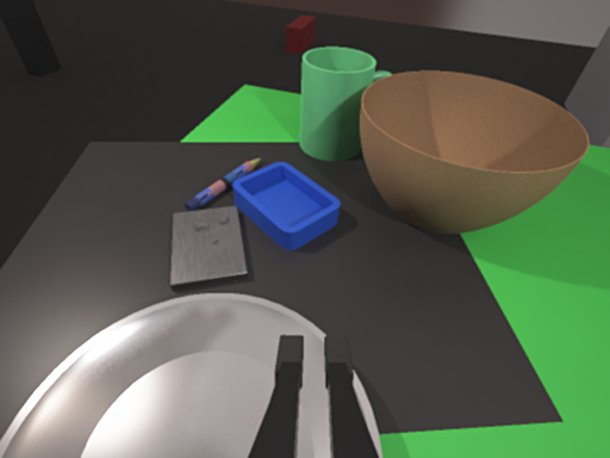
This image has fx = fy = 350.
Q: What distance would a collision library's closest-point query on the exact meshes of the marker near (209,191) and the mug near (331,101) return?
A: 0.056 meters
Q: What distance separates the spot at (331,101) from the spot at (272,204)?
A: 0.127 meters
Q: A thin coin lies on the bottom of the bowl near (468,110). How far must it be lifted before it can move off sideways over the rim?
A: 0.090 meters
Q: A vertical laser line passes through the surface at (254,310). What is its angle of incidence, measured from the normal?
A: 40 degrees
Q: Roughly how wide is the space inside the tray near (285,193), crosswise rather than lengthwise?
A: 0.054 meters
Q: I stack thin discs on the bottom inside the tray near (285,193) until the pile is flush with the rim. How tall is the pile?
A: 0.016 meters
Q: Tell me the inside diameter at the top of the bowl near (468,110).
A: 0.183 meters
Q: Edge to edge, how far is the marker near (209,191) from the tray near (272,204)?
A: 0.016 meters
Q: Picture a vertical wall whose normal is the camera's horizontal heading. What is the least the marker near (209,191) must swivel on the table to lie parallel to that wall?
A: 56 degrees
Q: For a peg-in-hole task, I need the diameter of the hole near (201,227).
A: 0.013 meters
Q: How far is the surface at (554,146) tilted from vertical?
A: 11 degrees
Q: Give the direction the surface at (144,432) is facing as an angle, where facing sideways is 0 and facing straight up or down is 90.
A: 90 degrees
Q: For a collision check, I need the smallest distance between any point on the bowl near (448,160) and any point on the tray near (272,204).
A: 0.037 meters
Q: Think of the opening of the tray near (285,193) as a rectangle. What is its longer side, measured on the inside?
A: 0.080 meters
